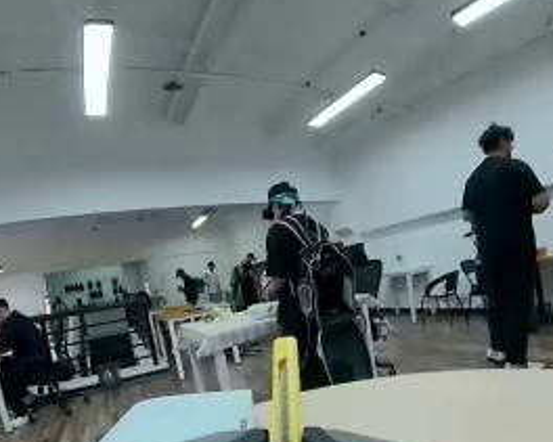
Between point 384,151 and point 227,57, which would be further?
point 384,151

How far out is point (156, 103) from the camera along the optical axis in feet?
13.63

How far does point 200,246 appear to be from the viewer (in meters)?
6.24

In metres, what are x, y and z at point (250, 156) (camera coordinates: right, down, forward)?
(-0.421, -1.053, 5.123)

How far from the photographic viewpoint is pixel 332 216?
20.313 ft

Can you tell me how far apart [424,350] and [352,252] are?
1.40m

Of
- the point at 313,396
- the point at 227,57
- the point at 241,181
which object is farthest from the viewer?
the point at 241,181

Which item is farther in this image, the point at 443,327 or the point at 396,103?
the point at 396,103

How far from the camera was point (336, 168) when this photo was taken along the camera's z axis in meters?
6.01

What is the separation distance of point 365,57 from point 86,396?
16.797ft

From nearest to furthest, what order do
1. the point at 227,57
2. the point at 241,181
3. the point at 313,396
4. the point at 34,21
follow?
the point at 313,396 < the point at 34,21 < the point at 227,57 < the point at 241,181

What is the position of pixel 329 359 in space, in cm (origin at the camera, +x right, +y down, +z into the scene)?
(27.5, 70.4, 149.8)

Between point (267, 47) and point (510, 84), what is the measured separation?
290.6 cm

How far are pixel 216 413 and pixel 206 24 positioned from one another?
3319 millimetres

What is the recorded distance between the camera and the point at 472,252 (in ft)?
13.01

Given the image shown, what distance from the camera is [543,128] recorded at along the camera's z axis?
2.95 m

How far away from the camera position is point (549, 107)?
285.3 cm

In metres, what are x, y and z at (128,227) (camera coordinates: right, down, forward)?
(-2.942, 0.071, 6.023)

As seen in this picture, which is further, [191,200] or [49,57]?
[191,200]

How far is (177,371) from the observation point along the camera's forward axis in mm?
3631

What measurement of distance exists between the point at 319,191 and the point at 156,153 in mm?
2863

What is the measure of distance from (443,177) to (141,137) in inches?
167.43

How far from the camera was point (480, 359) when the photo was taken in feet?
7.86
